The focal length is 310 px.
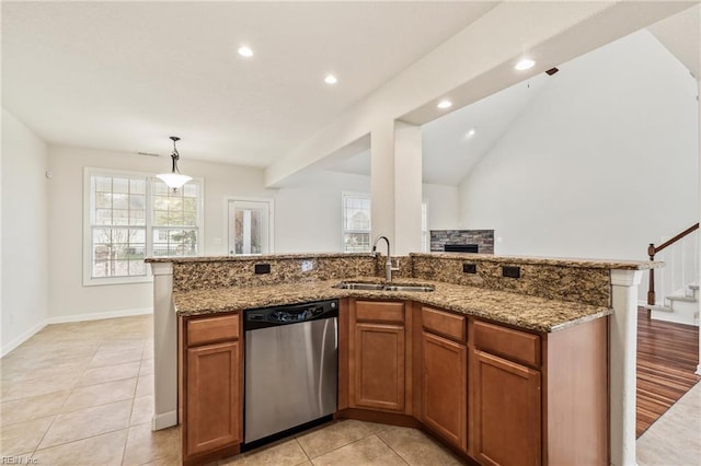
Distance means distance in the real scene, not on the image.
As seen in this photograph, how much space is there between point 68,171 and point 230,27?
4419mm

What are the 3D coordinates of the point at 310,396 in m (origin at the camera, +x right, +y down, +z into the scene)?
(-0.26, 1.06, 2.02)

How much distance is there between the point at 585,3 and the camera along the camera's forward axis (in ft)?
5.04

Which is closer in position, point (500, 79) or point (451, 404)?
point (451, 404)

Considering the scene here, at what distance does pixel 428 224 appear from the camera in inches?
309

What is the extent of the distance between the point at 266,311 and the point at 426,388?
1.11 m

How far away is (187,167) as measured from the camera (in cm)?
561

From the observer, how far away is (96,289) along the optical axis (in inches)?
195

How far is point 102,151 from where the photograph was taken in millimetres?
4992

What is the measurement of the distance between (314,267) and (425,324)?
109cm

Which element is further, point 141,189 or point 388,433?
point 141,189

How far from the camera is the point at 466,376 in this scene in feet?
5.50

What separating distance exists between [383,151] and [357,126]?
0.60 m

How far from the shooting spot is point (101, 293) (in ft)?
16.3

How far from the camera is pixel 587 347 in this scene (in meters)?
1.50

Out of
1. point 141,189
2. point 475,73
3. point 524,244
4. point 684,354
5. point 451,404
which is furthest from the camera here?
point 524,244

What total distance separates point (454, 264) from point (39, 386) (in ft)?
12.1

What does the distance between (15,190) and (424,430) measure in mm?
5044

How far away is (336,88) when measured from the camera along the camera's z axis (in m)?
3.03

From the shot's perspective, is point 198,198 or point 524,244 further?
point 524,244

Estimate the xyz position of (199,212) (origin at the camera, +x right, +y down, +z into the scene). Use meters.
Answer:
(-2.75, -0.37, 5.67)

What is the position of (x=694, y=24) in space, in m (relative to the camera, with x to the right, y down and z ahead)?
(2.25, -1.36, 2.03)

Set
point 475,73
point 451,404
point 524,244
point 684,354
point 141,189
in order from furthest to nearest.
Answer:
point 524,244 → point 141,189 → point 684,354 → point 475,73 → point 451,404
